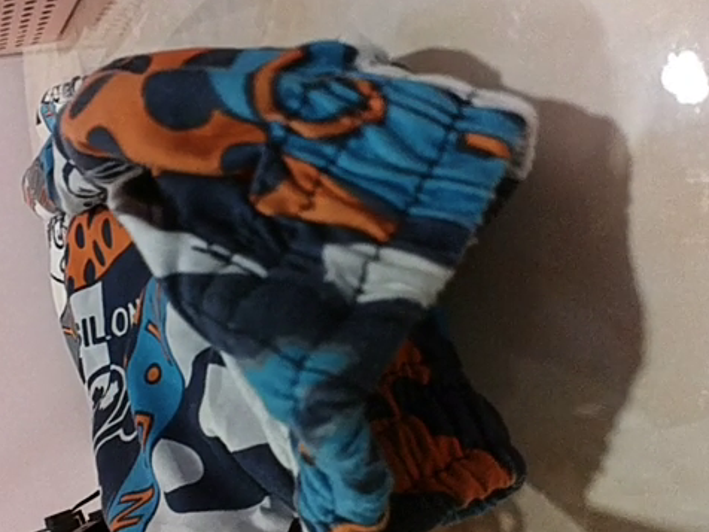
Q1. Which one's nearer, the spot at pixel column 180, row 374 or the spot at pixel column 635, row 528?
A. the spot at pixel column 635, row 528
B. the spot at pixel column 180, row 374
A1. A. the spot at pixel column 635, row 528

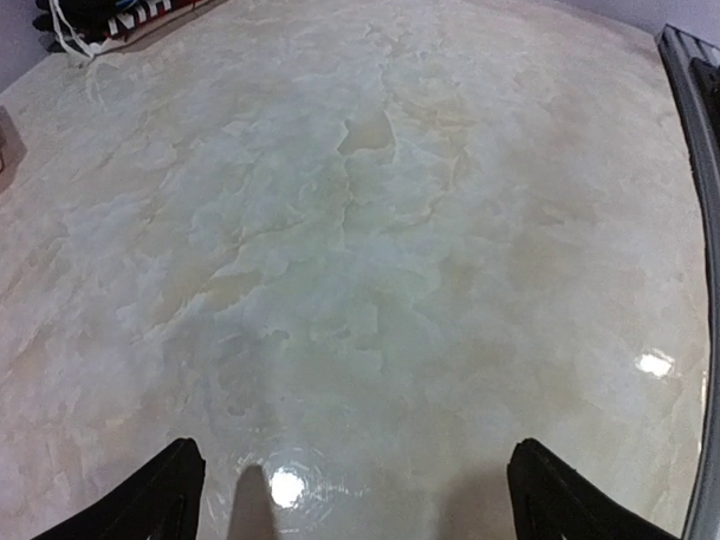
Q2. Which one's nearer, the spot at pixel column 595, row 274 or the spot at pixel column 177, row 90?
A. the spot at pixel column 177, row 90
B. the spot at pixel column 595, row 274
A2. B. the spot at pixel column 595, row 274

